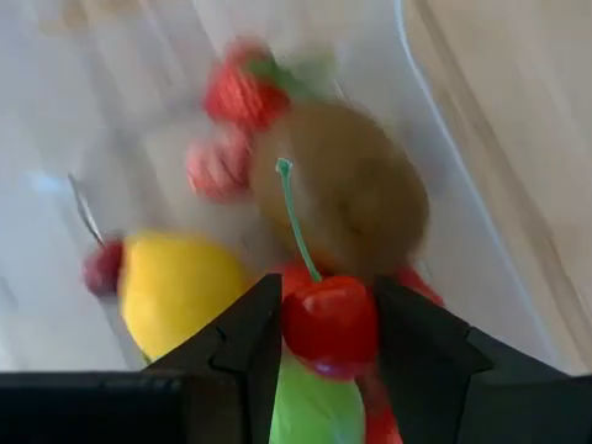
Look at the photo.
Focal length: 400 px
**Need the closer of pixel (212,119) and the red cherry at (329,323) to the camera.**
The red cherry at (329,323)

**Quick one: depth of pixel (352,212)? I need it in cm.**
11.2 centimeters

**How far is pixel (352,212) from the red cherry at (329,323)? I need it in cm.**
3.4 centimeters

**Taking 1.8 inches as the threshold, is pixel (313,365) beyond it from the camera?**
Yes

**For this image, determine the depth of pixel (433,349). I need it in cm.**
6.9 centimeters

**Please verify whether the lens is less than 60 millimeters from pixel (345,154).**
No

